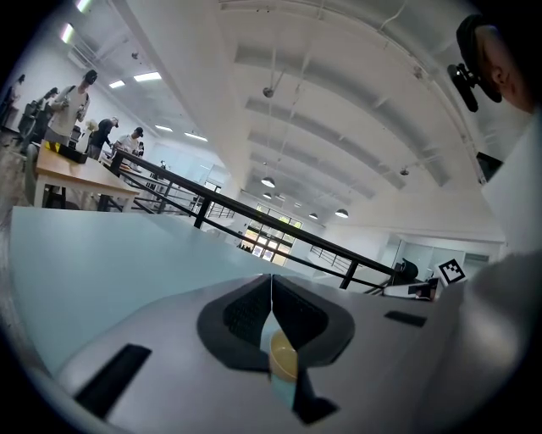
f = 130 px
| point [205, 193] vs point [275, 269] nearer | point [275, 269] |
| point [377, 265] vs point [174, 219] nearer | point [174, 219] |
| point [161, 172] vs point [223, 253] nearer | point [223, 253] |
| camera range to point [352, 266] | 100.3 cm |
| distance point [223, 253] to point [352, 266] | 109.3 cm |
